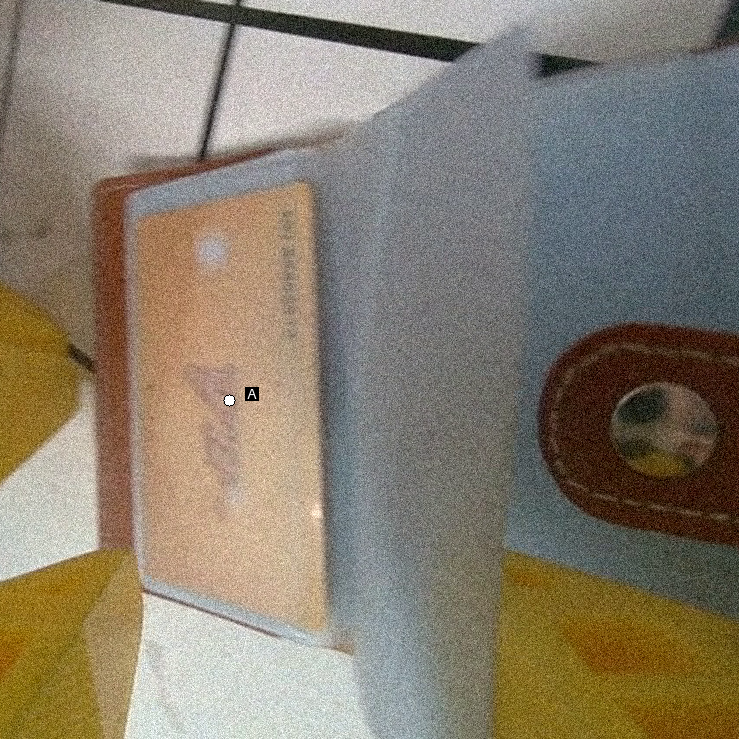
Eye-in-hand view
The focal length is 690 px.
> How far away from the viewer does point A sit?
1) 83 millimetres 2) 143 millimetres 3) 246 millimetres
2
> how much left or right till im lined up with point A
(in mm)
left by 12 millimetres
